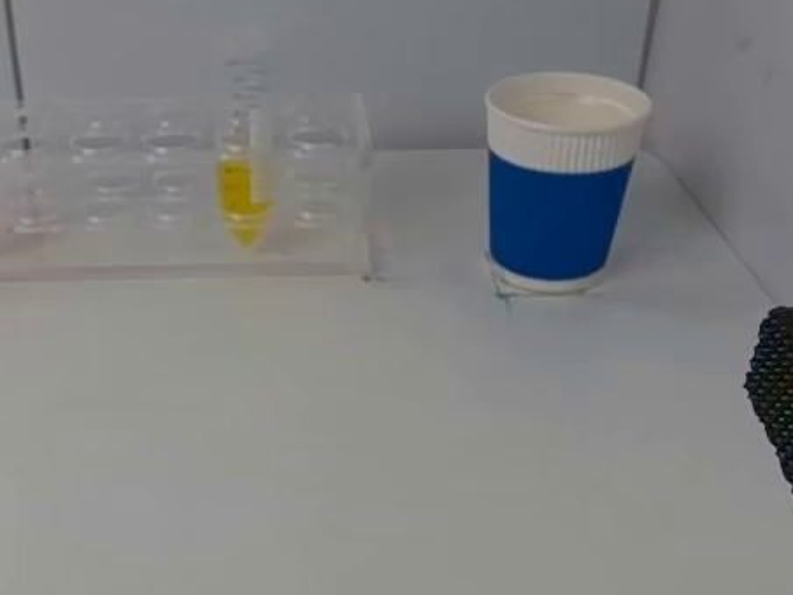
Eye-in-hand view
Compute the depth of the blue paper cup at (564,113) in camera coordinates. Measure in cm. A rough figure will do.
57
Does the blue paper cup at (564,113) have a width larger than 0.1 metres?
No.
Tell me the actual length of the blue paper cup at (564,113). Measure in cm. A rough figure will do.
11
